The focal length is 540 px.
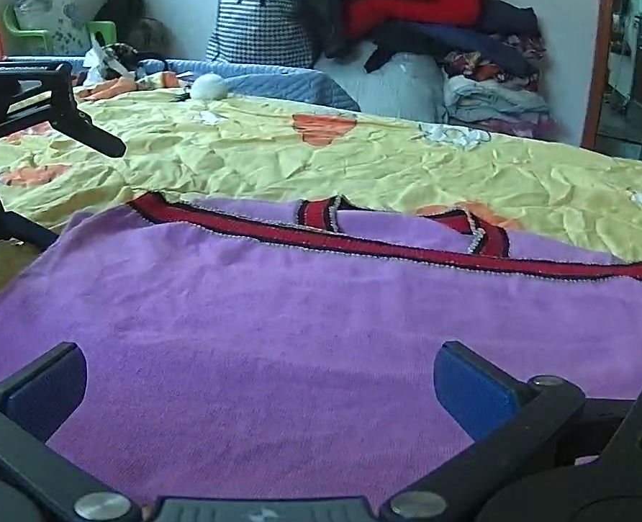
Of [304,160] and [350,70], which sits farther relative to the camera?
[350,70]

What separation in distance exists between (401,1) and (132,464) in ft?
6.75

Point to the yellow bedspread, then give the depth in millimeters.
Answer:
(413,165), 614 millimeters

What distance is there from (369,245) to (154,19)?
3.00 meters

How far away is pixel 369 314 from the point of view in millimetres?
315

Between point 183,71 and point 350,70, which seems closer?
point 183,71

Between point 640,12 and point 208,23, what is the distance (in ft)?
10.89

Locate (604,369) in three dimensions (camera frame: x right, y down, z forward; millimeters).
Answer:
(161, 63, 271)

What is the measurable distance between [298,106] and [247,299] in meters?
0.60

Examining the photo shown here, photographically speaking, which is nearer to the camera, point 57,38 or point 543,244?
point 543,244

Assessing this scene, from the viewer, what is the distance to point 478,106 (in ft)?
6.71

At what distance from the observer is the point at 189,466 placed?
0.699 ft

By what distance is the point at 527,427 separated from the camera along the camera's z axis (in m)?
0.08

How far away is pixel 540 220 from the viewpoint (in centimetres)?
48.0

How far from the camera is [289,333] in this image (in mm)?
292

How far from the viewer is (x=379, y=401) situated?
0.823ft

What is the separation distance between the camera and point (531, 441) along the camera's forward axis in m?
0.07

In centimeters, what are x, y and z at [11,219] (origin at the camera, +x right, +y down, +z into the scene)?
(-23.2, -2.9, 35.8)
